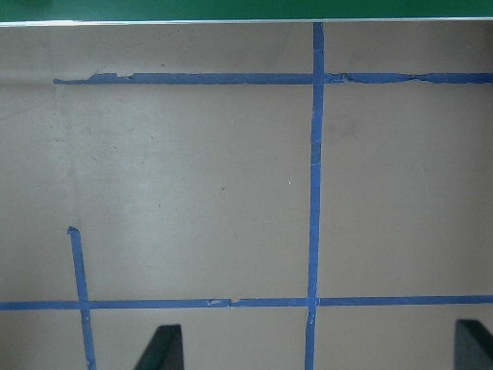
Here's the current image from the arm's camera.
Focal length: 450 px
Question: In gripper terms, how much left/right and up/down until the tool tip points at the blue tape grid at pixel (320, 78)?
Answer: 2.3 cm to the right; 11.5 cm up

Question: How far should I advance the hand so its fingertips are level with the blue tape grid at pixel (320, 78)?
Answer: 28.1 cm

